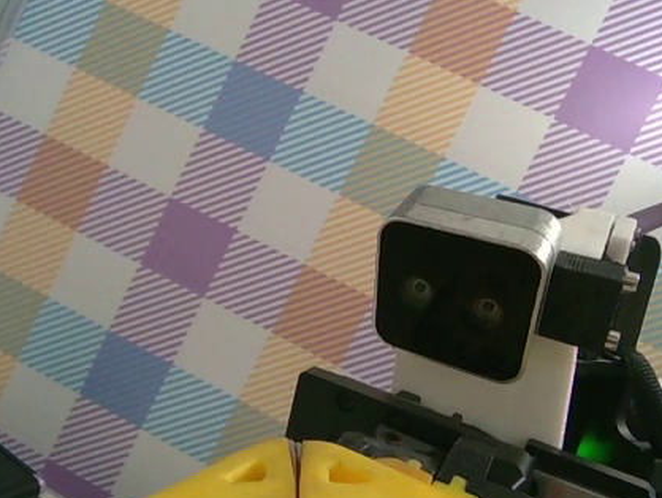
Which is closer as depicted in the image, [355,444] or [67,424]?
[355,444]

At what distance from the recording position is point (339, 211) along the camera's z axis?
711mm

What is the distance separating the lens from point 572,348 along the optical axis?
17.0 cm

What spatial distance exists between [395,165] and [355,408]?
1.777 feet

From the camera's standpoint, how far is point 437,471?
0.158m

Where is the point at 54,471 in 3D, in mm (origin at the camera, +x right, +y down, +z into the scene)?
(-336, 270, 734)

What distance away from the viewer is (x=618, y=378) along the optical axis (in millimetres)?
262

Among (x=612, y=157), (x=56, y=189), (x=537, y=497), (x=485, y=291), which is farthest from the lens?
(x=56, y=189)

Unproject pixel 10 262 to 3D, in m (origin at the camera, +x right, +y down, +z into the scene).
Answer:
(-0.393, 0.016, 0.736)

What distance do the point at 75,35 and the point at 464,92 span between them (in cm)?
46.3

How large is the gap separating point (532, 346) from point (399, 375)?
4.4 centimetres

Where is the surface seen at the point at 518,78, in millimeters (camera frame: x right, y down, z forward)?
(204, -187, 690)

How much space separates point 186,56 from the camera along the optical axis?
0.716m

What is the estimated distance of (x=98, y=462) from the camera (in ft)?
2.400

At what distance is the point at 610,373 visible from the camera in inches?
10.39

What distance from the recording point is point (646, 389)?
26.1 centimetres

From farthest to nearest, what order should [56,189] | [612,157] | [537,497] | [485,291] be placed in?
[56,189] > [612,157] > [537,497] > [485,291]

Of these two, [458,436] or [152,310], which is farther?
[152,310]

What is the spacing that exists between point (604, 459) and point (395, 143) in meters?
0.488

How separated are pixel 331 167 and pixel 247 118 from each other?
113 millimetres

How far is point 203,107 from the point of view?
0.717 m

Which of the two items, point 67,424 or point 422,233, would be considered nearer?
point 422,233

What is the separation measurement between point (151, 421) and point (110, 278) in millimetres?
177
